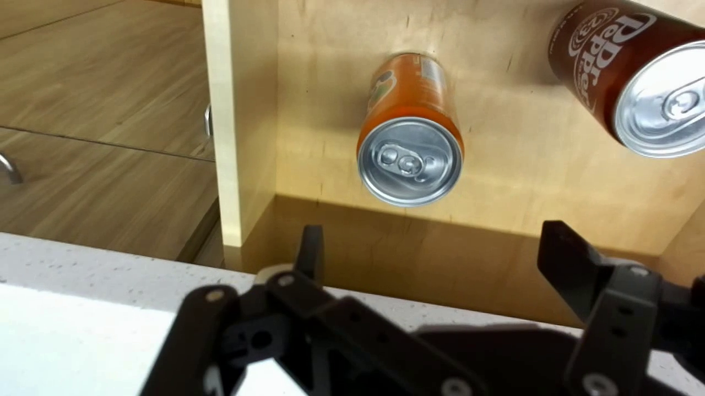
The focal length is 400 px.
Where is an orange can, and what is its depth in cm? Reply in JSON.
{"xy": [410, 143], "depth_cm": 20.2}
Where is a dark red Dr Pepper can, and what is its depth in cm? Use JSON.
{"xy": [625, 50], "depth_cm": 18.3}
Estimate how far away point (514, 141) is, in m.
0.304
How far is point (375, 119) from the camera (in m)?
0.208
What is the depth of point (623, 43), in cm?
18.6
